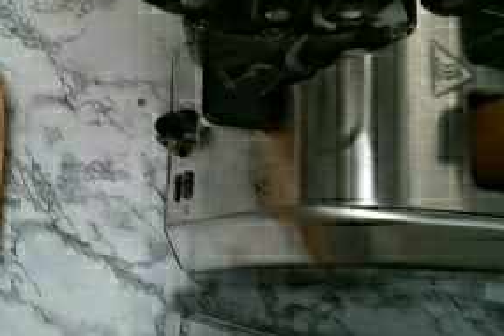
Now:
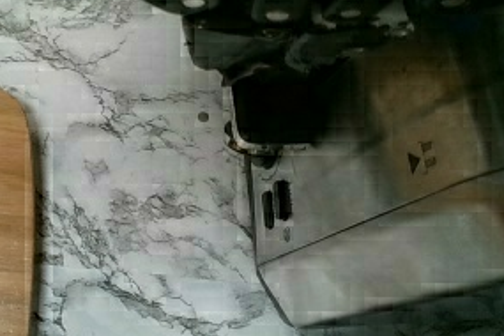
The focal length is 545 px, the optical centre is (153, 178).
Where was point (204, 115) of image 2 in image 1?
[142, 101]
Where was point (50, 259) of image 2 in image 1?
[10, 202]
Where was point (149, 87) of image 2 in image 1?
[102, 72]
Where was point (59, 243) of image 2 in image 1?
[18, 190]
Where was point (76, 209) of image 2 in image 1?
[34, 165]
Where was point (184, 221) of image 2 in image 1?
[117, 184]
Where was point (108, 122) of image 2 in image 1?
[66, 98]
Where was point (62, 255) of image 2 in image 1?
[20, 200]
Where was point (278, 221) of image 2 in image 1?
[182, 199]
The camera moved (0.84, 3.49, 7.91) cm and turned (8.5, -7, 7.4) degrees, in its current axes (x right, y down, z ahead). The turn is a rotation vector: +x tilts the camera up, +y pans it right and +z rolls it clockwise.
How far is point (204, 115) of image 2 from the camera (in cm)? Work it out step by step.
Match in image 1: (142, 101)
Lens distortion: small
Without the rotation = (142, 101) rotated by (-8.5, 7, -7.4) degrees = (204, 180)
Disparity in y = 180 − 115 = 65 px
Pixels from centre = 180 − 178 = 2 px
Depth = (focal length × move down − pixels from centre × move ahead) / disparity = (545 × 3.49 − 2 × 7.91) / 65 = (1902.05 − 15.82) / 65 = 1886.23 / 65 = 29.0 cm
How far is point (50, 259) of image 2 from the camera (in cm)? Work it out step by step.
Match in image 1: (10, 202)
Lens distortion: small
Without the rotation = (10, 202) rotated by (-8.5, 7, -7.4) degrees = (87, 297)
Disparity in y = 297 − 259 = 38 px
Pixels from centre = 297 − 178 = 119 px
Depth = (focal length × move down − pixels from centre × move ahead) / disparity = (545 × 3.49 − 119 × 7.91) / 38 = (1902.05 − 941.29) / 38 = 960.76 / 38 = 25.3 cm
